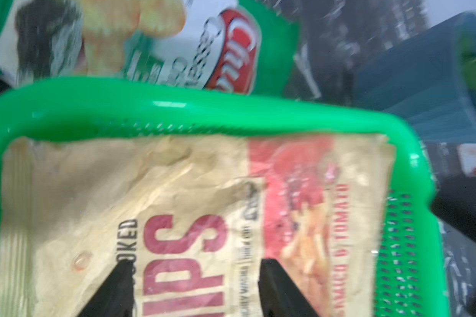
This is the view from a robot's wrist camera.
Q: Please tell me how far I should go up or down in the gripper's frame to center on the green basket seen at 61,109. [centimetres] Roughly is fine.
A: Move 4 cm up.
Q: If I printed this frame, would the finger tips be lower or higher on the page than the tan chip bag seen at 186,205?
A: In the frame, the finger tips appear lower than the tan chip bag seen at 186,205.
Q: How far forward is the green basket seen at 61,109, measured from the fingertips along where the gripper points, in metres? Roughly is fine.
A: I'd say 0.06 m.
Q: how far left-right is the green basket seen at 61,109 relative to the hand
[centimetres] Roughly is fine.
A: I'd say 7 cm left.
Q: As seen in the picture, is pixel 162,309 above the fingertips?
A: No.
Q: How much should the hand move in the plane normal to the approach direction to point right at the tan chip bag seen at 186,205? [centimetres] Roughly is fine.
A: It's 1 cm left and 3 cm down.
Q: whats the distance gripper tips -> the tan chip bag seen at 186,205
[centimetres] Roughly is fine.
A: Something like 7 cm.
